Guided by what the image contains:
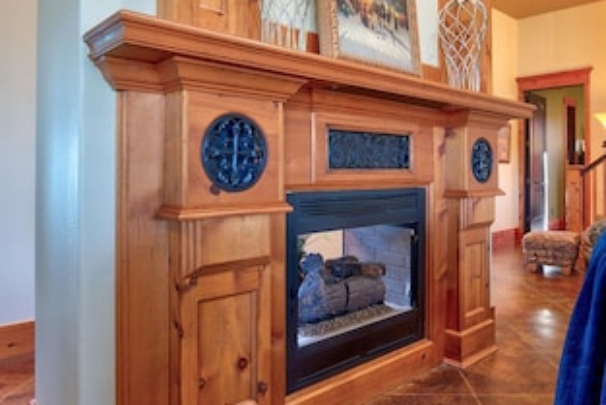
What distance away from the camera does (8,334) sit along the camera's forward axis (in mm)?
2827

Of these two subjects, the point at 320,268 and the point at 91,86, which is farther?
the point at 320,268

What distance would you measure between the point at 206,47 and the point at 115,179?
48 centimetres

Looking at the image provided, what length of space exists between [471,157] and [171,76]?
1.60 meters

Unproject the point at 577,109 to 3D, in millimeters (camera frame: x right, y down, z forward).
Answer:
(4063, -1374, 6494)

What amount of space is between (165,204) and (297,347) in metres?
0.82

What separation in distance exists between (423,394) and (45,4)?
7.14 ft

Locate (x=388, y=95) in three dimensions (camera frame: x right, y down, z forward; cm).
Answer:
(37, -46, 198)

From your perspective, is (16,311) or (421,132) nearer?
(421,132)

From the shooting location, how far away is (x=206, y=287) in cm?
157

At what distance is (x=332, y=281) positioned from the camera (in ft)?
7.78

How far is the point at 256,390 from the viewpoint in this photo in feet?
5.66

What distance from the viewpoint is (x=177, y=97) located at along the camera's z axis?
57.0 inches

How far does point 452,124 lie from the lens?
2.34m

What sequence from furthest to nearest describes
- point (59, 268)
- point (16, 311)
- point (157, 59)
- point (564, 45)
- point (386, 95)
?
1. point (564, 45)
2. point (16, 311)
3. point (386, 95)
4. point (59, 268)
5. point (157, 59)

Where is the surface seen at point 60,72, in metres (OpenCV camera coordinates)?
(-0.75, -0.43, 1.59)

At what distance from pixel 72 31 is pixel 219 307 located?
37.3 inches

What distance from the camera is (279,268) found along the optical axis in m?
1.81

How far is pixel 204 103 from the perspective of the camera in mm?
1457

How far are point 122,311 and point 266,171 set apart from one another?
57cm

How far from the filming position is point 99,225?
1.51 metres

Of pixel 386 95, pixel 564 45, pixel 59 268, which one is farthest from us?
pixel 564 45
